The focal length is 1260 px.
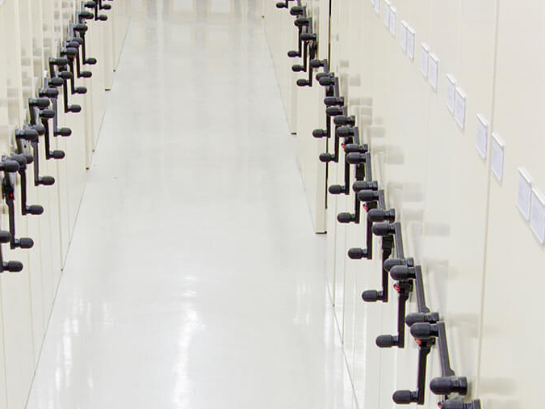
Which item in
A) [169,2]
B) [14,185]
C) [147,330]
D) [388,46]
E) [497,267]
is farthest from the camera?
[169,2]

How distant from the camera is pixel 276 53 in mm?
9626

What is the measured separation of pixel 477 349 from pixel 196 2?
10.7 metres

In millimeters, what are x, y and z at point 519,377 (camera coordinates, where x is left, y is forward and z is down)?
(-453, 2335, 319)

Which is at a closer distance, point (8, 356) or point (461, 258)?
point (461, 258)

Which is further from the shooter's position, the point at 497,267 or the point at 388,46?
the point at 388,46

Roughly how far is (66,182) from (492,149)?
3974 millimetres

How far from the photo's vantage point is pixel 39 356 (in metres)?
5.06

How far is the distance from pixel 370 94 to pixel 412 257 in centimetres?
89

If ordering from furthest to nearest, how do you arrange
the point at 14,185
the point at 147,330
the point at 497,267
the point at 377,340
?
the point at 147,330 > the point at 14,185 > the point at 377,340 > the point at 497,267

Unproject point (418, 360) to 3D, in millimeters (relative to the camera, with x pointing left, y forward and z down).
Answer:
(-349, 3029, 373)

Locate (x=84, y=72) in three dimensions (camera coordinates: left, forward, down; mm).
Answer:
(954, 6351, -669)

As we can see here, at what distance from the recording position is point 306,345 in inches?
206

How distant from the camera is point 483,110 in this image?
262 centimetres

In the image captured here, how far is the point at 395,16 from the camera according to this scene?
3.58 meters

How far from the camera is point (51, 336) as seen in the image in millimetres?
5283

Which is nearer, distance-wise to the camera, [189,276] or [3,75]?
[3,75]

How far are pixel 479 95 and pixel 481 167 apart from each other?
0.15m

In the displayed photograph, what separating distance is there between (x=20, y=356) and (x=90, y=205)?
254 centimetres

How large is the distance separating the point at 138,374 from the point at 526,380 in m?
2.88

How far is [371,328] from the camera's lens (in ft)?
14.2

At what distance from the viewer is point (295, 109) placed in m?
7.99

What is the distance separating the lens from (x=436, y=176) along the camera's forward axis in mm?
3066
